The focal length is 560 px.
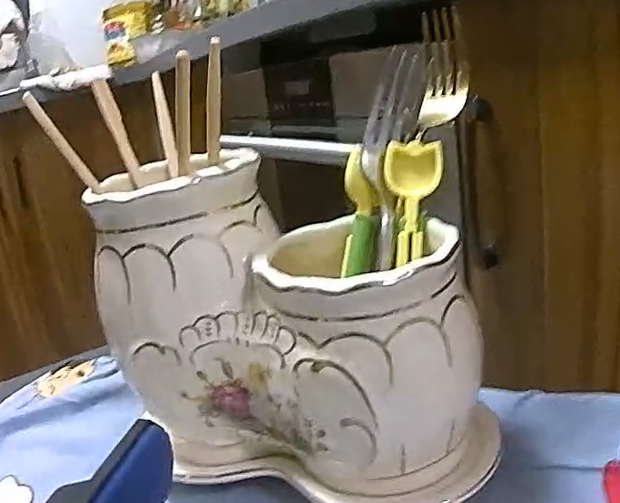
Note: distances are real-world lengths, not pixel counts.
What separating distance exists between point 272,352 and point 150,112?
1278mm

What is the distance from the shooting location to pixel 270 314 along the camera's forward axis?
208 millimetres

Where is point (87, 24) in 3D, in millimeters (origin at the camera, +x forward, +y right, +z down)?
(1636, -751, -739)

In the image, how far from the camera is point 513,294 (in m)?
0.471

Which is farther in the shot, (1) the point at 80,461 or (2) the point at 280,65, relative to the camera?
(2) the point at 280,65

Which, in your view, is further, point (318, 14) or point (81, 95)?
point (81, 95)

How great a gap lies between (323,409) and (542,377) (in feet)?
1.125

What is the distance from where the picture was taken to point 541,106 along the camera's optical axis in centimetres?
39.2

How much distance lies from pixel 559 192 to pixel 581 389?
0.559 ft

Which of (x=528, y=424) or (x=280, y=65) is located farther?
(x=280, y=65)

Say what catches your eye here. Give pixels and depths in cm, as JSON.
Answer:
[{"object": "filled utensil holder", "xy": [299, 331], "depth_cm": 19.6}]

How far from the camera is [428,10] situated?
1.618 ft

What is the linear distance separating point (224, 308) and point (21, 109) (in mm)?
1234

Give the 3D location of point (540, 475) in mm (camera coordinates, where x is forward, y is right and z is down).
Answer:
(224, 103, 103)

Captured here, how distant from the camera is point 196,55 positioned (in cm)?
93.5

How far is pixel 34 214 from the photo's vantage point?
1.258 metres

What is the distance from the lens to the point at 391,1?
49.0 centimetres

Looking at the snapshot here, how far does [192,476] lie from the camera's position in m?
0.244
